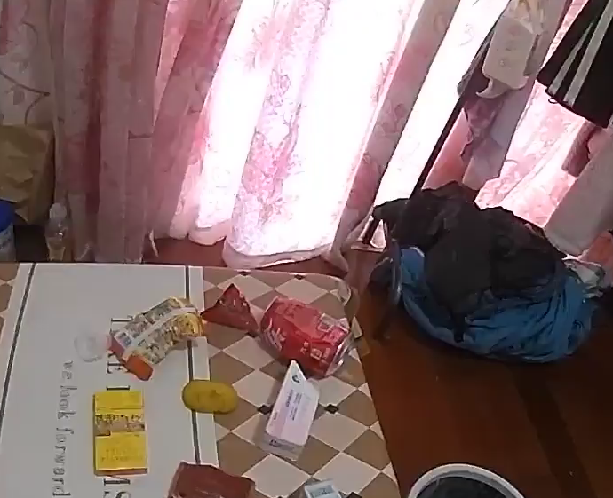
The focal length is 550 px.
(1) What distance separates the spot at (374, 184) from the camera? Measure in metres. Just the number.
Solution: 1.41
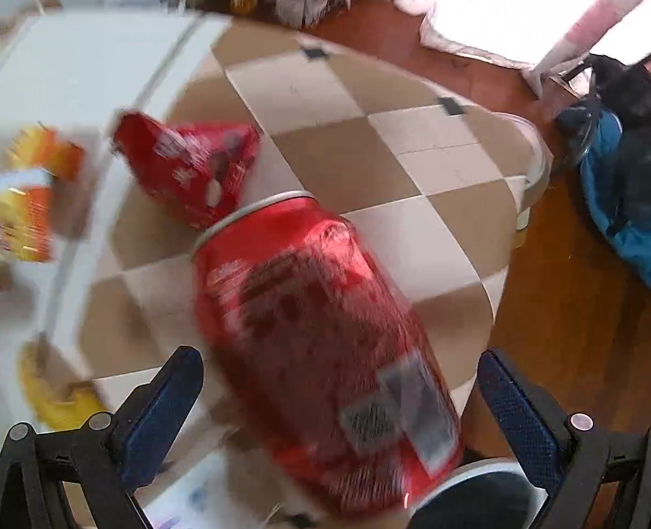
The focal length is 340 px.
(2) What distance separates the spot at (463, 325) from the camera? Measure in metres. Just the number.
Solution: 0.17
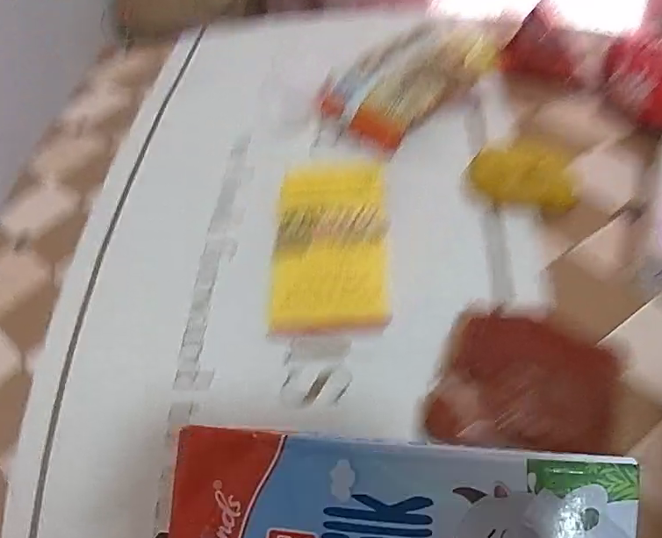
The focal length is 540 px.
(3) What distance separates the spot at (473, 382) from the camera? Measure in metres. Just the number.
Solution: 0.21
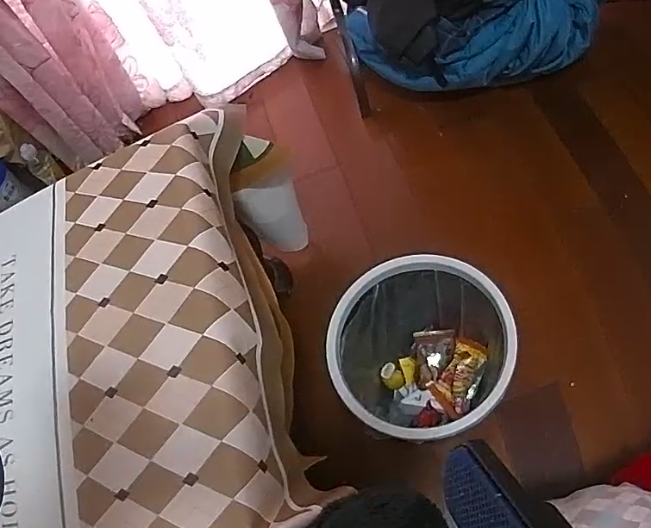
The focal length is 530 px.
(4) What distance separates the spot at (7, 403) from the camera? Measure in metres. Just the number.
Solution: 0.57
